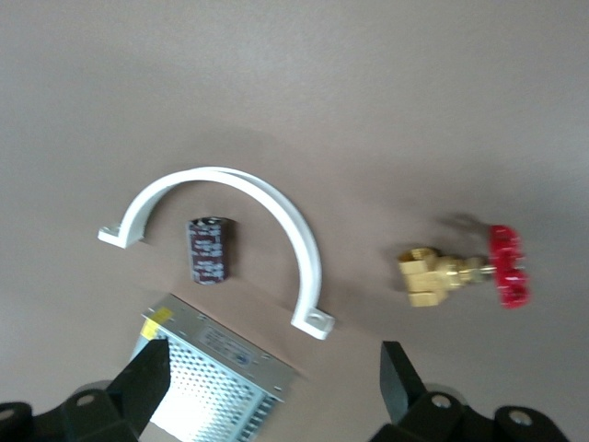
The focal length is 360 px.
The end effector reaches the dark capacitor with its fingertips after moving 0.055 m left, 0.035 m up and 0.104 m forward.
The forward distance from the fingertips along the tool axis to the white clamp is 0.095 m.
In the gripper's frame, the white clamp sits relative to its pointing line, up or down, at 0.074 m up.
